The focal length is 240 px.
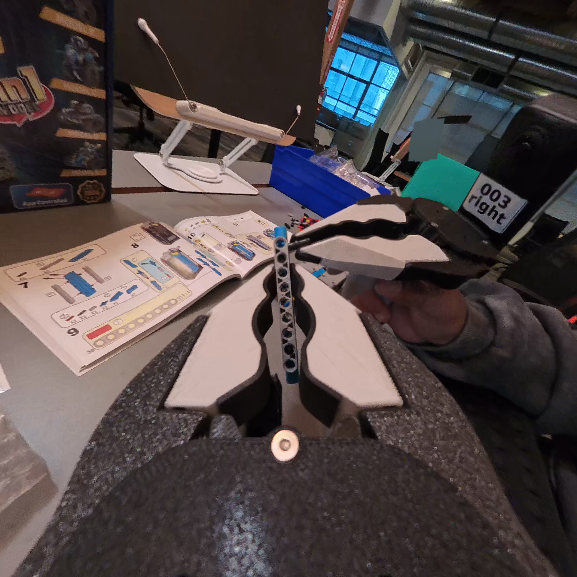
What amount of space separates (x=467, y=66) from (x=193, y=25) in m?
7.252

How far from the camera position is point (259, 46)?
1.357 feet

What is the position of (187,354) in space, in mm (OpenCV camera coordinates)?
(-32, 21, 77)

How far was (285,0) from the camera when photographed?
424mm

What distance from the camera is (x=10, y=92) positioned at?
204mm

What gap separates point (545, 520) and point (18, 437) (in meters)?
0.349

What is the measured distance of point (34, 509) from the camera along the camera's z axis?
0.118m

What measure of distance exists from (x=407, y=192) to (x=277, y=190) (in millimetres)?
1056

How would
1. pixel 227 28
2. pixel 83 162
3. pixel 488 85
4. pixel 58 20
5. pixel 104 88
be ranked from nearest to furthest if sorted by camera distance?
pixel 58 20, pixel 104 88, pixel 83 162, pixel 227 28, pixel 488 85

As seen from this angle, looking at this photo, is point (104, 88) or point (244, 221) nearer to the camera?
point (104, 88)

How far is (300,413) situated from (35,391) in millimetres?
181

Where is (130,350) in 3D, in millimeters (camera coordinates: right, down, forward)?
(-126, 49, 194)

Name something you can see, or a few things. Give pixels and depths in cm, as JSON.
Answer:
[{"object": "white stand", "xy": [203, 168], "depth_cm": 54.5}, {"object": "small black pin", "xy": [300, 241], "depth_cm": 14.3}, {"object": "blue bin", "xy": [312, 184], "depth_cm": 59.3}, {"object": "grey perforated beam", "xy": [285, 309], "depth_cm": 12.7}, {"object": "open instruction booklet", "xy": [125, 281], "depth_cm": 23.3}]

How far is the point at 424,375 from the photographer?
2.80 inches

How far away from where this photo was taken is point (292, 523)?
0.136 feet

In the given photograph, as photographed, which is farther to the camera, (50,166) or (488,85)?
(488,85)

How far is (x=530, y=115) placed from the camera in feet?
0.472

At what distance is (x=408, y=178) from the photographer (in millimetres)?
2284
